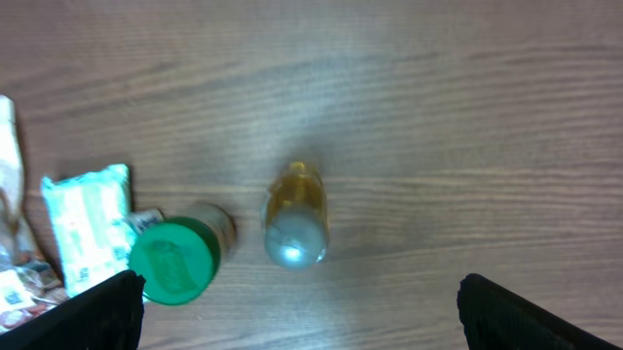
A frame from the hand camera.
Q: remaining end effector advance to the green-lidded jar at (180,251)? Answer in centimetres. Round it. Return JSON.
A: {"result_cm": 12}
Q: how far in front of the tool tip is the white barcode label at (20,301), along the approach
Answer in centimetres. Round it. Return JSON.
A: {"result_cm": 14}
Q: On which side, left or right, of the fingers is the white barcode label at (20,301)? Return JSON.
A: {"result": "left"}
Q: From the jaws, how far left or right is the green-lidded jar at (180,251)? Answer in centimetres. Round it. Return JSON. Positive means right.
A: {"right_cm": -10}
